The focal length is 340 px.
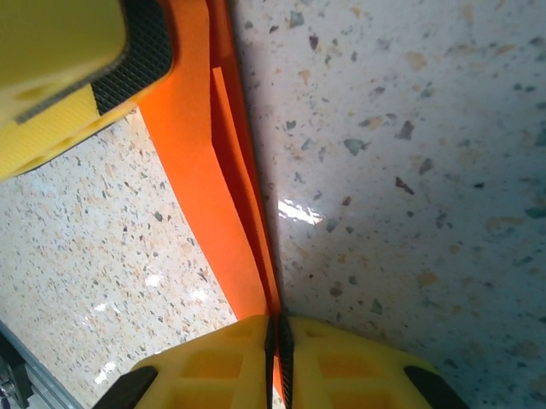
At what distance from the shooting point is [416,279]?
6.7 centimetres

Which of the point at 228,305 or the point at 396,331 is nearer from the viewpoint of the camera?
the point at 396,331

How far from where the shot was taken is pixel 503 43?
0.048m

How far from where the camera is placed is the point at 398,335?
0.073 meters

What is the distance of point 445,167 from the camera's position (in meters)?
0.058

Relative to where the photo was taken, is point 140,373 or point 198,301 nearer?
point 140,373

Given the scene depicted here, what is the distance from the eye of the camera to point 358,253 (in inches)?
2.86

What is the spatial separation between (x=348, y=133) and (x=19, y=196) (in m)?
0.184

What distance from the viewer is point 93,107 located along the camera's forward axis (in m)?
0.078

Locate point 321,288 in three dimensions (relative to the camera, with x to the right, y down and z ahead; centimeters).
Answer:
(1.1, 2.0, 8.1)

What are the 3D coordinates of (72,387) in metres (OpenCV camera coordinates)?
(-0.142, 0.126, 0.232)

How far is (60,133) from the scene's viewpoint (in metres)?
0.081

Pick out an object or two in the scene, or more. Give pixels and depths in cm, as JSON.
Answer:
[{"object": "layered orange strip", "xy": [200, 170], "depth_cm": 8.9}]

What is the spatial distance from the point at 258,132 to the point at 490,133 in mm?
45

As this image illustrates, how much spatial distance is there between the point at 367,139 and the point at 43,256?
19.2 centimetres

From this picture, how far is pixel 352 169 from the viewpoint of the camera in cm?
6.7

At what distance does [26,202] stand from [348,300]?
0.173 meters

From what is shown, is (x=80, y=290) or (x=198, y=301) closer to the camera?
(x=198, y=301)
